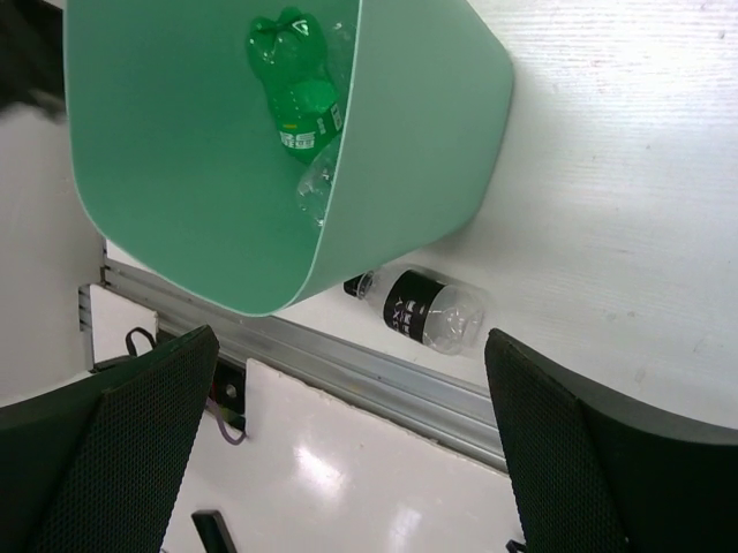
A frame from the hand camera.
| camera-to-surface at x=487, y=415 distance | 452 millimeters |
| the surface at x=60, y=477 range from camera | 75 millimeters |
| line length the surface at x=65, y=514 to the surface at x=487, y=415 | 422 millimeters |
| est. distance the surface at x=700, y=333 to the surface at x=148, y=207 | 417 millimeters |
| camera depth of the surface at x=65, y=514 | 76 millimeters |
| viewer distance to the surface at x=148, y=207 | 307 millimeters |
